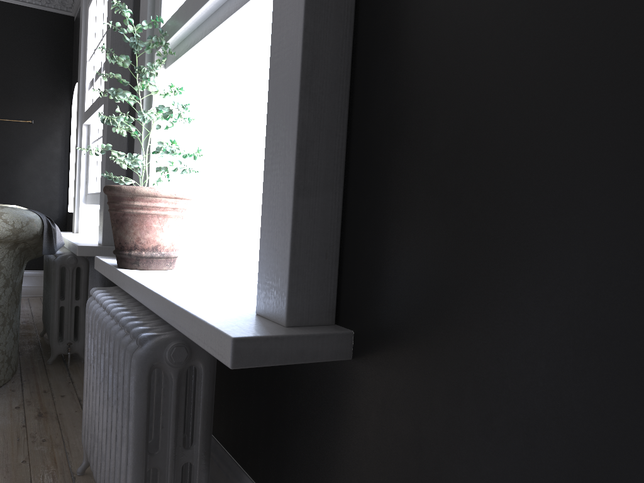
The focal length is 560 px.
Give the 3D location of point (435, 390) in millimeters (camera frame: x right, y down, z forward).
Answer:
(212, 257, 1043)

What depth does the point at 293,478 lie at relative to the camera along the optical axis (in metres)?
1.53

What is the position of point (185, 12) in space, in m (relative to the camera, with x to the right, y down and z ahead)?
(-0.53, -0.94, 2.18)

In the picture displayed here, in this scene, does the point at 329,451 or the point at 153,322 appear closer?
the point at 329,451

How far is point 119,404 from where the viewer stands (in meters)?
1.70

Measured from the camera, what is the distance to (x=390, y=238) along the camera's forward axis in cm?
118

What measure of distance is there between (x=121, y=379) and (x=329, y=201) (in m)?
0.89

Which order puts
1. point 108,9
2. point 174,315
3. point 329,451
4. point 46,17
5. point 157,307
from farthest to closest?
point 46,17 → point 108,9 → point 157,307 → point 174,315 → point 329,451

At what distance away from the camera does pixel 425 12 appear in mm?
1096

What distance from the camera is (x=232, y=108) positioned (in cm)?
293

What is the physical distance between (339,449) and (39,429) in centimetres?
221

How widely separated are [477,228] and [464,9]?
0.40 metres

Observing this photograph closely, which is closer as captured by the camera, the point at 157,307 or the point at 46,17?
the point at 157,307

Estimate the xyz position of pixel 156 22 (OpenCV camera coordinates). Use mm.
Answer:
(-721, -1002, 2427)

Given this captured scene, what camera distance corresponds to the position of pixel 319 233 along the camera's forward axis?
131 centimetres

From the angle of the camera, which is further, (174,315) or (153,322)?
(153,322)

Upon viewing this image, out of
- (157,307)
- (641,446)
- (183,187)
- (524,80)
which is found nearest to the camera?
(641,446)

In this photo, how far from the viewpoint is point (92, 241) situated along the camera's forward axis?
13.2 feet

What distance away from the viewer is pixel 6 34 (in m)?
6.64

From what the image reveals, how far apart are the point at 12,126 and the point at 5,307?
4154mm

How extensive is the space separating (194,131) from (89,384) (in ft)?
4.35

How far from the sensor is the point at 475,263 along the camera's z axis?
0.96m

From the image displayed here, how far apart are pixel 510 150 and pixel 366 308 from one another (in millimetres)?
495
